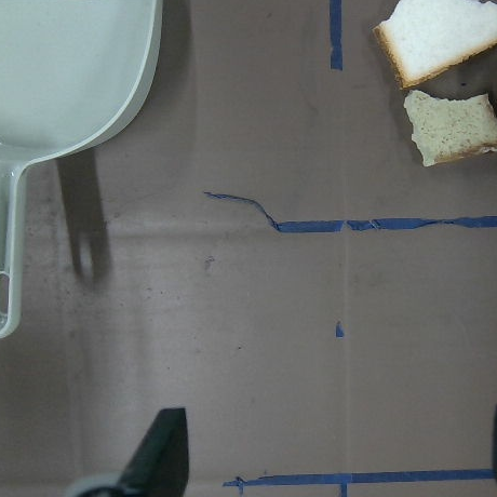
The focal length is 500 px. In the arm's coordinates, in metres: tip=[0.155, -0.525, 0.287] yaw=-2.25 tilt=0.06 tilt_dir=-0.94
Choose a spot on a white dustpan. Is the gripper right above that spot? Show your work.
White dustpan: at (55, 54)
Where the gripper would land: (310, 285)
Gap right in the image ~ -0.212 m
Gap up in the image ~ 0.205 m
Image right, in the arm's axes = (cos(yaw), sin(yaw)) = (cos(-2.25), sin(-2.25)) = (-0.628, -0.778)
Image up, in the arm's axes = (-sin(yaw), cos(yaw)) = (0.778, -0.628)
Move = gap right * image right + gap up * image up = -0.212 * (-0.628, -0.778) + 0.205 * (0.778, -0.628) = (0.293, 0.036) m
Goal = tip + move = (0.155, -0.525) + (0.293, 0.036) = (0.448, -0.489) m
Distance to move = sqrt(0.293**2 + 0.036**2) = 0.295 m
Lined up (within 0.02 m)? 0.295 >= 0.02, so no
